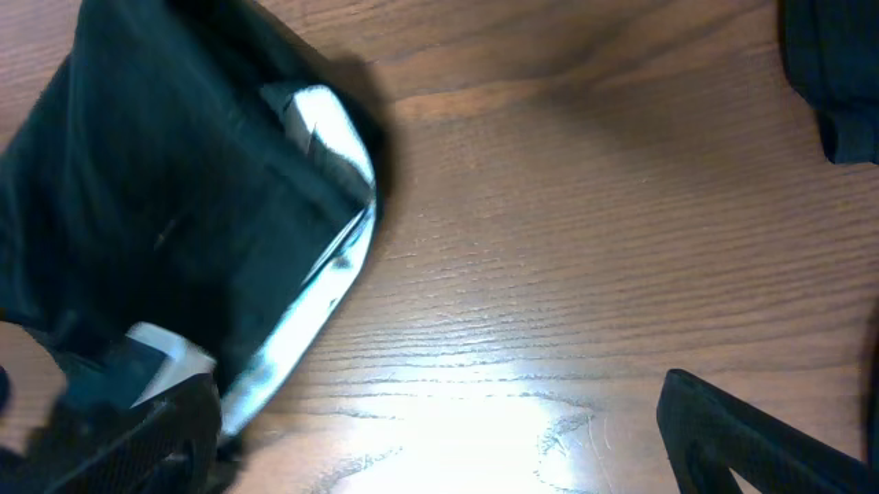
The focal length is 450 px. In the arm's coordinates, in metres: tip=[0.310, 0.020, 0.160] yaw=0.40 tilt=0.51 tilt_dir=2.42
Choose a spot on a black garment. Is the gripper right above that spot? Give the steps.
Black garment: at (831, 32)
Going straight down, the gripper lands at: (503, 312)
Offset right in the image ≈ 0.155 m
Offset up in the image ≈ 0.141 m
Image right, in the arm's axes = (cos(yaw), sin(yaw)) = (cos(0.40), sin(0.40)) = (0.921, 0.389)
Image up, in the arm's axes = (-sin(yaw), cos(yaw)) = (-0.389, 0.921)
Move = offset right · image right + offset up · image up = 0.155 · (0.921, 0.389) + 0.141 · (-0.389, 0.921) = (0.088, 0.190) m
New position = tip + move = (0.310, 0.020) + (0.088, 0.190) = (0.398, 0.210) m
Length of the move = √(0.088² + 0.190²) = 0.209 m
Lined up (within 0.02 m)? 0.209 ≥ 0.02, so no
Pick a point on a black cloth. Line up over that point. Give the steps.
Black cloth: at (175, 214)
Going straight down, the gripper lands at: (503, 312)
Offset right in the image ≈ -0.209 m
Offset up in the image ≈ 0.058 m
Image right, in the arm's axes = (cos(yaw), sin(yaw)) = (cos(0.40), sin(0.40)) = (0.921, 0.389)
Image up, in the arm's axes = (-sin(yaw), cos(yaw)) = (-0.389, 0.921)
Move = offset right · image right + offset up · image up = -0.209 · (0.921, 0.389) + 0.058 · (-0.389, 0.921) = (-0.215, -0.028) m
New position = tip + move = (0.310, 0.020) + (-0.215, -0.028) = (0.095, -0.008) m
Length of the move = √((-0.215)² + (-0.028)²) = 0.217 m
Lined up to begin with (within 0.02 m)? 0.217 ≥ 0.02, so no
